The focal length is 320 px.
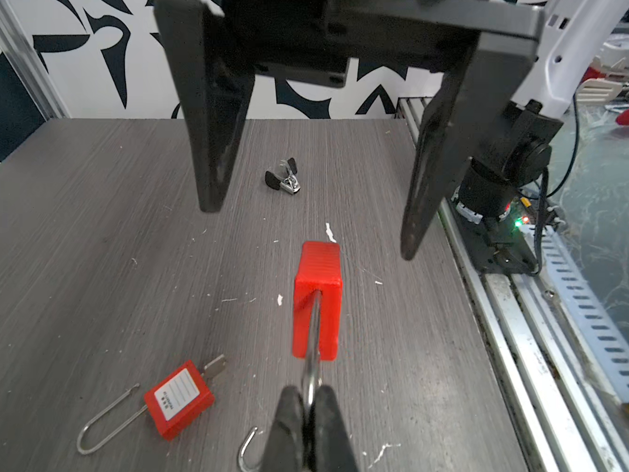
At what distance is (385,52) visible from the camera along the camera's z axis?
0.126 m

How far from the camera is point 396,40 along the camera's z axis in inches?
4.57

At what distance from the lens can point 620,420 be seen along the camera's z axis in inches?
10.96

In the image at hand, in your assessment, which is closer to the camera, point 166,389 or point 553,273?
point 166,389

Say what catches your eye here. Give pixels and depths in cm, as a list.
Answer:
- red padlock [318, 294]: 12.8 cm

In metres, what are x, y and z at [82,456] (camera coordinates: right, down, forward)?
(-0.191, 0.169, 0.259)

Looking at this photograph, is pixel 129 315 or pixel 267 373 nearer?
pixel 267 373

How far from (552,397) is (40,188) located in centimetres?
69.9

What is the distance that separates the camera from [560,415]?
0.931 feet

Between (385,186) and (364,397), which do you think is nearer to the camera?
(364,397)

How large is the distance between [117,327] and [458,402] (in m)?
0.344

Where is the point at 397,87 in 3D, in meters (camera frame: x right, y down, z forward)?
(0.169, -0.283, 0.639)

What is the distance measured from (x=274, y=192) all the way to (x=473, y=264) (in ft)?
0.920

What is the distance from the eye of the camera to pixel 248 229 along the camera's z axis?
1.383ft

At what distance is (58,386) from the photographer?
29.3 cm

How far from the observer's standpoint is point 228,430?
27.3 cm

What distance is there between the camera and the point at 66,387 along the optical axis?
0.958 ft

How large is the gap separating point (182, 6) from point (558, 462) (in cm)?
38.5
